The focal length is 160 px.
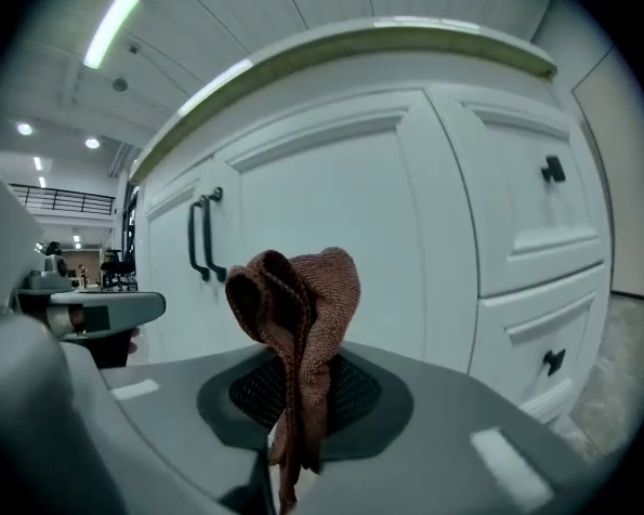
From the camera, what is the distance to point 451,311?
12.5cm

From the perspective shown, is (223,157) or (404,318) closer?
(404,318)

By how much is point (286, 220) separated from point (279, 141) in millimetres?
97

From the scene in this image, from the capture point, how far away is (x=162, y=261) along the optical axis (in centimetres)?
24.0

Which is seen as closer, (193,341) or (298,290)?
(298,290)

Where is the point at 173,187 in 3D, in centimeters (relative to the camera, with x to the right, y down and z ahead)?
(-27.3, -13.1, 22.4)

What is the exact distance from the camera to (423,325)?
133mm

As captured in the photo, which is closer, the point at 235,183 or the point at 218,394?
the point at 218,394

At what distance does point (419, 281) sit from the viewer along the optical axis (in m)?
0.135

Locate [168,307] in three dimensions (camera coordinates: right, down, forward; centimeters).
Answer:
(-30.0, 9.9, 23.8)

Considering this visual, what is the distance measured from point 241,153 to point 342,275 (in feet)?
0.686

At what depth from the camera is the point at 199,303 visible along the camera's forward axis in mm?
208

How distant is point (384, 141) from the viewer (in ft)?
0.455

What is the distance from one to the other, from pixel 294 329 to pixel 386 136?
0.187 metres

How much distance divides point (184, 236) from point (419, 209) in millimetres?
325

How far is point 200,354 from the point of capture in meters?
0.215

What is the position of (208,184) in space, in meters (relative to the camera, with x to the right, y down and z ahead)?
(-0.165, -0.108, 0.197)

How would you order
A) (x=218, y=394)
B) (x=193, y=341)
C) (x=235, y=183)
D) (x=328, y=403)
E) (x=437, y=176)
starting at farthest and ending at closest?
(x=193, y=341)
(x=235, y=183)
(x=437, y=176)
(x=328, y=403)
(x=218, y=394)

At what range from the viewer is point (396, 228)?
140 millimetres

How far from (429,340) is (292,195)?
0.199m

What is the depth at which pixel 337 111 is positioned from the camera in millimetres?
145

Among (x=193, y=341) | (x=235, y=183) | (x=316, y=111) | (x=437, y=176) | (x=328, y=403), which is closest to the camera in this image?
(x=328, y=403)

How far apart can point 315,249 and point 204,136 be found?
0.280 metres
